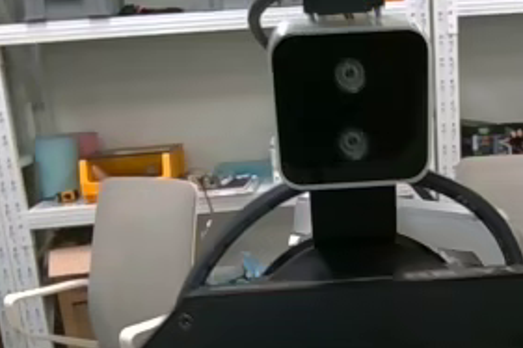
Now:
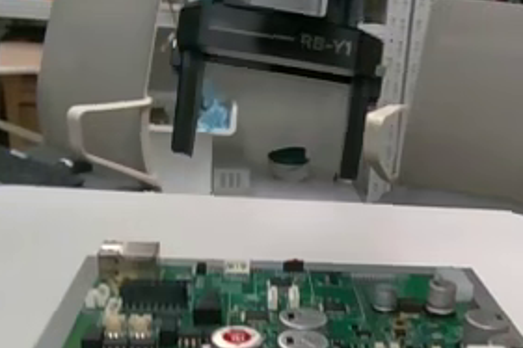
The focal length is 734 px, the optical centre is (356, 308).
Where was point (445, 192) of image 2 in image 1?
out of view
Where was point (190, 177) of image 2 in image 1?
out of view
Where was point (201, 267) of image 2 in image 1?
out of view
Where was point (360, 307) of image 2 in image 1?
out of view
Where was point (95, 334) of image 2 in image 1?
out of view
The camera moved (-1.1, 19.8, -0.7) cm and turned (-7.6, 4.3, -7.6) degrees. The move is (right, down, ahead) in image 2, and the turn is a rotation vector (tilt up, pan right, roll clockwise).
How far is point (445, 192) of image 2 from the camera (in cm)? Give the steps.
In image 1: out of view, so can't triangulate
Depth by eye ≈ 201.2 cm
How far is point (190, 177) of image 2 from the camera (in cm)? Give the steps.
In image 1: out of view, so can't triangulate
Depth by eye ≈ 243.4 cm
